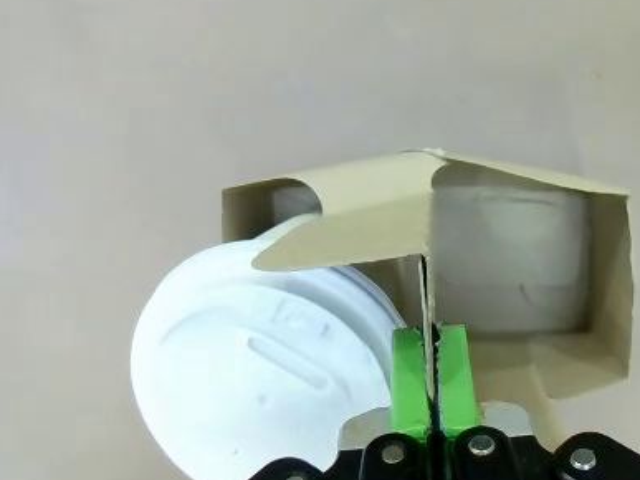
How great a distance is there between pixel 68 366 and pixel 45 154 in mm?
141

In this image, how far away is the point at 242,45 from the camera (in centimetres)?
33.8

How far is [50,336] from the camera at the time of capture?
0.380 meters

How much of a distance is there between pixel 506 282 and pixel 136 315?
224 mm

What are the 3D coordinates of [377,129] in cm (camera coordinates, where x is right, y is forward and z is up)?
(3.2, 32.8, 6.1)

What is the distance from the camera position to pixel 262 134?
13.38 inches

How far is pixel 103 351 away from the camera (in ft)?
1.222

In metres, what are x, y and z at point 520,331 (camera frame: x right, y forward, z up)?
(0.110, 0.318, -0.052)

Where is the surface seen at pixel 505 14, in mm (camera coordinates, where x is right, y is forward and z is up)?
(102, 308, 127)

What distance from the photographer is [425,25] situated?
0.317m

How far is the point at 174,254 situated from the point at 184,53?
4.73 inches

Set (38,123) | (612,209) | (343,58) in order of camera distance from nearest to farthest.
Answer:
(612,209)
(343,58)
(38,123)

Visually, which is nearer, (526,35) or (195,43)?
(526,35)

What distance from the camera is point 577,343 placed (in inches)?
11.90

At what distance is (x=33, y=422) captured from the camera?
39.1cm

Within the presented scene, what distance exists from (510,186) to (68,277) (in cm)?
28.1

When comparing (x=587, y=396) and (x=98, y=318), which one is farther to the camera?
(x=98, y=318)

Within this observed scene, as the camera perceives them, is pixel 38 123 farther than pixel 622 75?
Yes

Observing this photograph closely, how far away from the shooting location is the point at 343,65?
1.075ft

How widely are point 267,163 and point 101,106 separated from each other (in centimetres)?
11.7

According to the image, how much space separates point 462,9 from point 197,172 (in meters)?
0.179

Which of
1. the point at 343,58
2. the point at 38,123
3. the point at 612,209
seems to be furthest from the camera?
the point at 38,123

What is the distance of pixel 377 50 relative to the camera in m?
0.323
